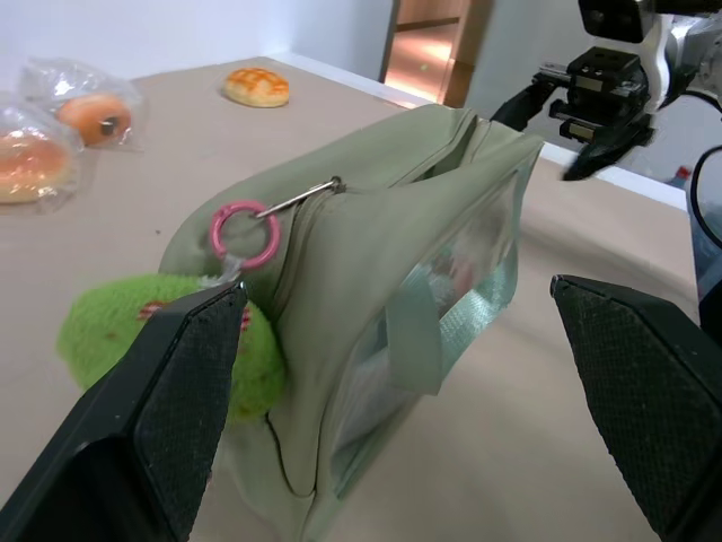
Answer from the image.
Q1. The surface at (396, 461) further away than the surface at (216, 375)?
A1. Yes

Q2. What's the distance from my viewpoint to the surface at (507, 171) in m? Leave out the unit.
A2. 0.197

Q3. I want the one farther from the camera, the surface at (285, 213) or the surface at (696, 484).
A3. surface at (285, 213)

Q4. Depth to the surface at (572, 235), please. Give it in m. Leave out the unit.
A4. 0.494

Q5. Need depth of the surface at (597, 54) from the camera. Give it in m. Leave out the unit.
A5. 0.307

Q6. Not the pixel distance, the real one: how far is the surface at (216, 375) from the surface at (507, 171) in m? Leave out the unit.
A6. 0.159

